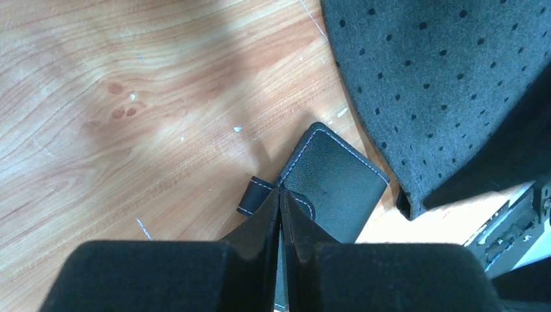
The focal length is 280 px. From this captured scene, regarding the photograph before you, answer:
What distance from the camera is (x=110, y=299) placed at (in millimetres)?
30

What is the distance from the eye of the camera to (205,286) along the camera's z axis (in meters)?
0.032

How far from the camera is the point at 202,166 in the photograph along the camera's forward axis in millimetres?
146

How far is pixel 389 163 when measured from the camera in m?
0.192

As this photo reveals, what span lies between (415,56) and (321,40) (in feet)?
0.221

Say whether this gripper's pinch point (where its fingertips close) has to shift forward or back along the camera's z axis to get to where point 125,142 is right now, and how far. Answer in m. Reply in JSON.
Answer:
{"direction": "back", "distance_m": 0.023}

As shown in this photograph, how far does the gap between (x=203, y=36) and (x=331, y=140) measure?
85 mm

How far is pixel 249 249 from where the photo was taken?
7.3 cm

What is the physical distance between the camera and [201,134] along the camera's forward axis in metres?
0.141

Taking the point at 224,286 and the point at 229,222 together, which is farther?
the point at 229,222

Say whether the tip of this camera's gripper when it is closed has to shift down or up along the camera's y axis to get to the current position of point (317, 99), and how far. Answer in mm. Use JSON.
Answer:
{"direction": "up", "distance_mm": 54}

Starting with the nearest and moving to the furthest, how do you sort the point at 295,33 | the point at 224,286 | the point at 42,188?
the point at 224,286
the point at 42,188
the point at 295,33

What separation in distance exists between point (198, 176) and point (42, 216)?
0.067 meters

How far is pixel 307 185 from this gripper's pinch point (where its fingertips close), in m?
0.020

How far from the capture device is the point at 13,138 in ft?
0.353

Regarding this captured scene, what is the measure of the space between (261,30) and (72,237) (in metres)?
0.133

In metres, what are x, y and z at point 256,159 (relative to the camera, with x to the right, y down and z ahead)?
(-0.014, 0.000, 0.159)

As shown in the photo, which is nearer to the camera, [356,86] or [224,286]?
[224,286]

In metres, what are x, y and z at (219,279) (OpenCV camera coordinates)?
(-0.008, 0.015, 0.036)

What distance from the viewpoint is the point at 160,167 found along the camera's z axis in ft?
0.445

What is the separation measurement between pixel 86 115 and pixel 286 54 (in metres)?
0.100

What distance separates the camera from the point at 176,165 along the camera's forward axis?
0.139 metres

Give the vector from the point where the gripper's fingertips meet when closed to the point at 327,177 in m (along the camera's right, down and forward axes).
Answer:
(0.028, -0.007, 0.016)

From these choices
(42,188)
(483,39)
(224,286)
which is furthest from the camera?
(483,39)

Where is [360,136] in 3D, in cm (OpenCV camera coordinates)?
(5.5, -1.5, 19.1)

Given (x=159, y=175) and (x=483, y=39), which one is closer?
(x=159, y=175)
